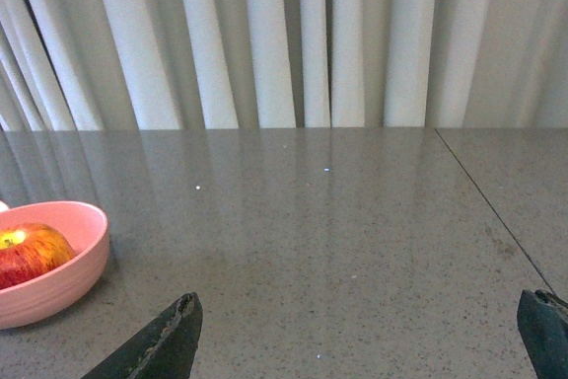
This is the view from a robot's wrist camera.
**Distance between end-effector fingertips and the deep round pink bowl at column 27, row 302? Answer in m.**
0.272 meters

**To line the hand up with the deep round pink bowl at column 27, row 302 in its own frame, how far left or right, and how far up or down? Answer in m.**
left by 0.209 meters, down by 0.120 meters

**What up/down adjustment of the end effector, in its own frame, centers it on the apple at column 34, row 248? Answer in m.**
down by 0.102 meters

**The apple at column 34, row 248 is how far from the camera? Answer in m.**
0.297 meters

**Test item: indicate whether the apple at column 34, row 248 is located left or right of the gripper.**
left

